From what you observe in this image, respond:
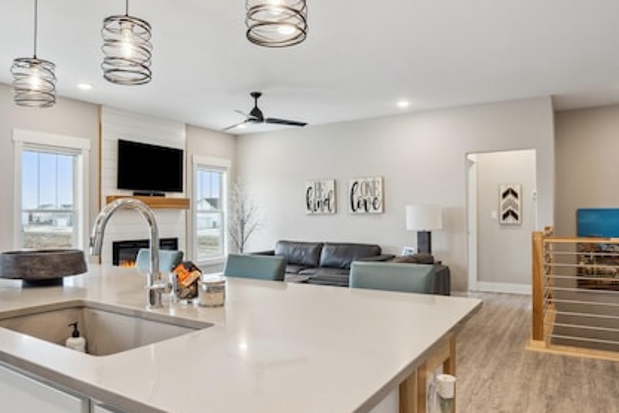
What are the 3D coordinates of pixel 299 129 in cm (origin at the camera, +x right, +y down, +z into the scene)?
(-18, -127, 787)

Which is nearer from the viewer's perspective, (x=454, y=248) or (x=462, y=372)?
(x=462, y=372)

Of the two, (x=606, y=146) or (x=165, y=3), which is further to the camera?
(x=606, y=146)

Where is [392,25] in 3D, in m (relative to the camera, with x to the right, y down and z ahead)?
(0.65, -1.42, 3.76)

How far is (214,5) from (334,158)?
14.4ft

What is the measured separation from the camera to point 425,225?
620cm

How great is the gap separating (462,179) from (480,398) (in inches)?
151

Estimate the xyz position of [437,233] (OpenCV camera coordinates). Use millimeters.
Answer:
(1801, 401, 6628)

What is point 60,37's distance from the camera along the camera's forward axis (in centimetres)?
386

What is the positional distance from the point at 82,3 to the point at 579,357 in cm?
480

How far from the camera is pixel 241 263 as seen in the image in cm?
275

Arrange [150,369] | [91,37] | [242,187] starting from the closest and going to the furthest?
1. [150,369]
2. [91,37]
3. [242,187]

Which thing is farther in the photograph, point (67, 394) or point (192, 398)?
point (67, 394)

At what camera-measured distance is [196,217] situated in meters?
7.66

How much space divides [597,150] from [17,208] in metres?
7.48

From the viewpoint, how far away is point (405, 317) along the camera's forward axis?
4.94ft

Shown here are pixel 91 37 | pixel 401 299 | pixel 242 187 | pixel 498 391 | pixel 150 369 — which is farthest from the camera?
pixel 242 187

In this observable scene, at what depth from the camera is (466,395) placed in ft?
10.4

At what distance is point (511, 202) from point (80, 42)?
6.43m

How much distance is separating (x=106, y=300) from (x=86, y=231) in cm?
459

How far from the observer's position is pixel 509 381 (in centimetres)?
347

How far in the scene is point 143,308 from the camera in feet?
5.35

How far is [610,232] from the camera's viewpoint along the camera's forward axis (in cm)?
647
